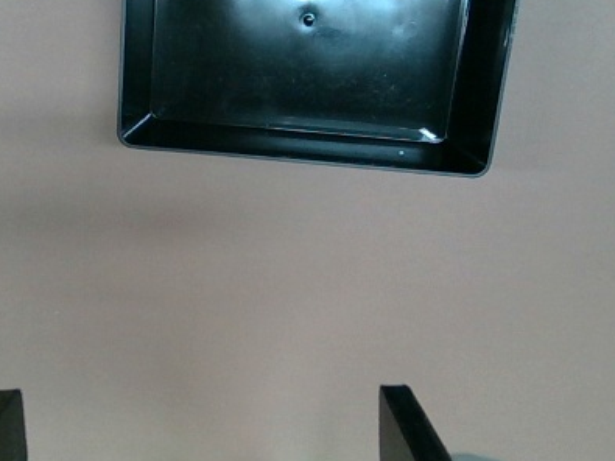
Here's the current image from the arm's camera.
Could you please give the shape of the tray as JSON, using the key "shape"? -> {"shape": "rectangular"}
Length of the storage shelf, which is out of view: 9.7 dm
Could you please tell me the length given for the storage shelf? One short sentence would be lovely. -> The storage shelf's given length is 9.7 dm.
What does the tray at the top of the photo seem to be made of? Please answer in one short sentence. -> The tray seems to be made of plastic.
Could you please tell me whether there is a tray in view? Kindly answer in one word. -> Yes
Which is nearer to the camera, would you say: pixel <393, 130> or the box seen at <142, 19>? Tell me briefly. -> The closer one is the box seen at <142, 19>.
